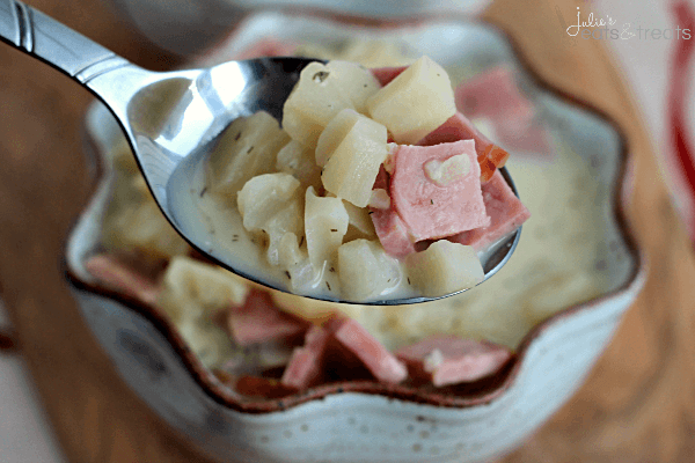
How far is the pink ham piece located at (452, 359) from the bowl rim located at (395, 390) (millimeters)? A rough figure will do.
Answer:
19 mm.
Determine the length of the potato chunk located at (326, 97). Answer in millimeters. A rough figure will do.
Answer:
19 mm.
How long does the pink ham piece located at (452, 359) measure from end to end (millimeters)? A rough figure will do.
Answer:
24 mm.
